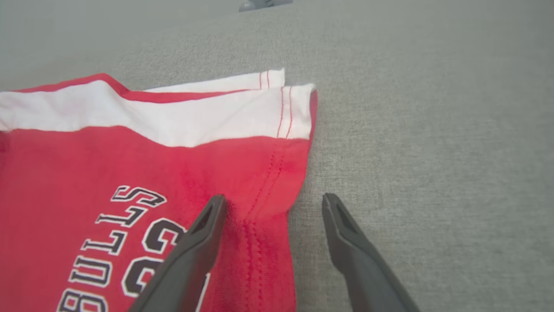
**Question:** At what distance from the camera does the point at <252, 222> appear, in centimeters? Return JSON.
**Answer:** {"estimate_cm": 10}

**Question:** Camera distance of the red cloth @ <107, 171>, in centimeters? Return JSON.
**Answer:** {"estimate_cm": 13}

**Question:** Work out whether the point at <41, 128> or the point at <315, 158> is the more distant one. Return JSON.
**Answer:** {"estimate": "point at <41, 128>"}

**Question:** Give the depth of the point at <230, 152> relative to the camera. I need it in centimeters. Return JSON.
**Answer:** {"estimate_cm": 13}

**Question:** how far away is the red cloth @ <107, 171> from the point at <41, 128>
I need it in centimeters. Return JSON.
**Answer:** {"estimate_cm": 9}

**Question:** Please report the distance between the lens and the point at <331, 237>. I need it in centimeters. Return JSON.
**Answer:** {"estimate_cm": 9}

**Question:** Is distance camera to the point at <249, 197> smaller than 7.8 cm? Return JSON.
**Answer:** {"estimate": false}

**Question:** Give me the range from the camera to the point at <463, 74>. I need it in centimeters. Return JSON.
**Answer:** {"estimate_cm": 14}

